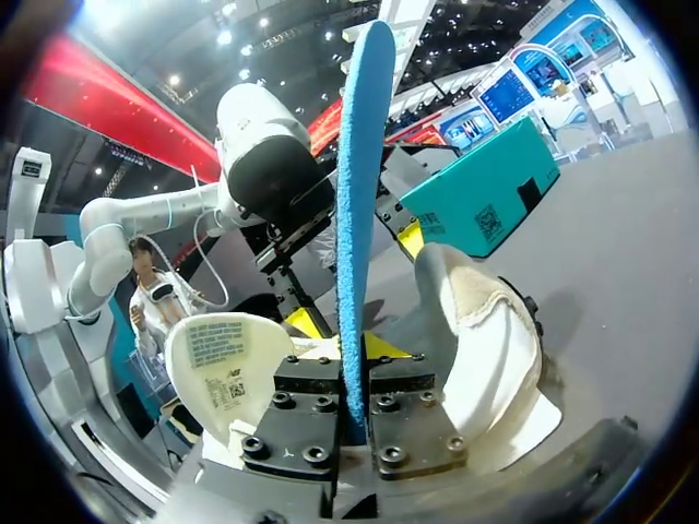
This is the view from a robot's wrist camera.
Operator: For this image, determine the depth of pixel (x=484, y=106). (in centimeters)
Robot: 522.2 centimeters.
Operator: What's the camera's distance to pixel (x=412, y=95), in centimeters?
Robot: 632.5 centimeters.
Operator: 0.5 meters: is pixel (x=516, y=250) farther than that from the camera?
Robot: Nope.
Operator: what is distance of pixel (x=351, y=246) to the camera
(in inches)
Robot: 3.0 inches.
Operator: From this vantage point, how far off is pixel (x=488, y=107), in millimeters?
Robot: 5104 millimeters.
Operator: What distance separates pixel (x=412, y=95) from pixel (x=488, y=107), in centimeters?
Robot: 258.8 centimeters.
